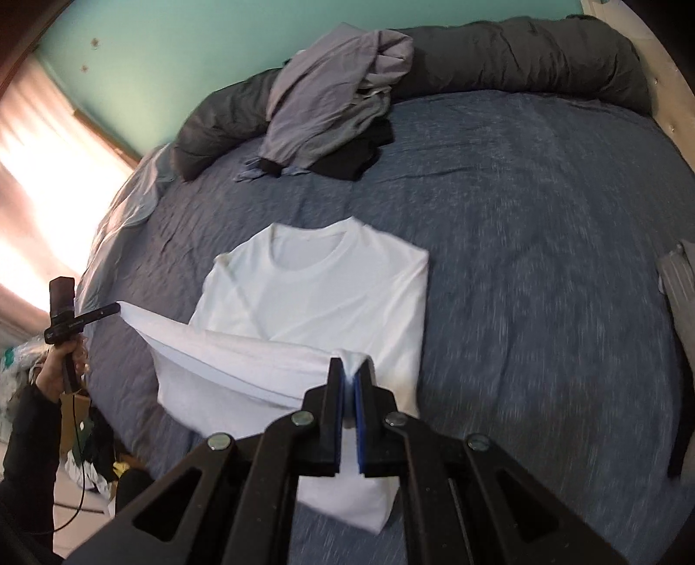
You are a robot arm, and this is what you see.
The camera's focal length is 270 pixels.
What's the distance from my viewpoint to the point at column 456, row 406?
0.247 meters
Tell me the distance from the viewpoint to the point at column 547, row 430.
0.187 meters
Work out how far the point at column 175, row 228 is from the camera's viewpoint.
0.742 meters
